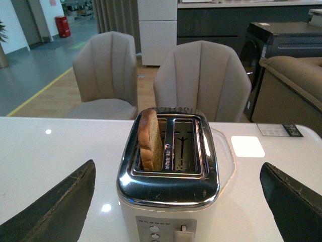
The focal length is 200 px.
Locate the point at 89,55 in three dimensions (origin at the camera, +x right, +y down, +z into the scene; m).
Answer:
(-0.482, -0.457, 1.350)

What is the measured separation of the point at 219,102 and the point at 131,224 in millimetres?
931

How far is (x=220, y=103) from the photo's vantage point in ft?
3.633

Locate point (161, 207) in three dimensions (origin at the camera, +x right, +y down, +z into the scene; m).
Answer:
(0.001, 0.109, 0.257)

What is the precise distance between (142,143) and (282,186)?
0.253 metres

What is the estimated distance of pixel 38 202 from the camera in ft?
0.231

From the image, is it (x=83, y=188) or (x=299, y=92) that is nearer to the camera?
(x=83, y=188)

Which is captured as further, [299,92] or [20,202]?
[299,92]

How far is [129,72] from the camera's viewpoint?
4.407 ft

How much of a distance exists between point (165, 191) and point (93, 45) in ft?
4.264

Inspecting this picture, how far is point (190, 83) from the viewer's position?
108.3 centimetres

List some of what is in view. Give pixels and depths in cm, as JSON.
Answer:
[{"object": "bread", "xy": [150, 138], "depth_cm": 32.9}, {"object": "toaster", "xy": [168, 174], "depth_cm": 29.2}]

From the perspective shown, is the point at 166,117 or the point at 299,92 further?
the point at 299,92

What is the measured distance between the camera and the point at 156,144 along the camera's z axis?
358 mm

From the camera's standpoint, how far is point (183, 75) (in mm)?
1062

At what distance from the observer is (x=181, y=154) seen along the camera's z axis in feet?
1.439

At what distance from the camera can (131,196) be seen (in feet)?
0.878
